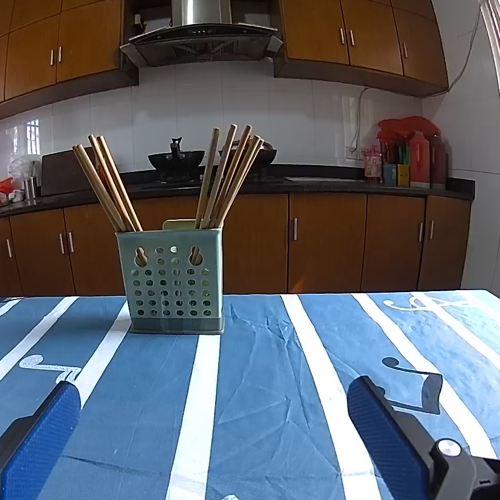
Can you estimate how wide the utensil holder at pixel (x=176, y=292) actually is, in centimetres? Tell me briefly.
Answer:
roughly 12.8 centimetres
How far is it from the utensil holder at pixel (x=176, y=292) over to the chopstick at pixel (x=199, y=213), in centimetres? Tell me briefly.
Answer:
The distance is about 10.8 centimetres.
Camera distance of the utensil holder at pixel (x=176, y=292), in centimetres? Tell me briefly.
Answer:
I'd say 41.2 centimetres.
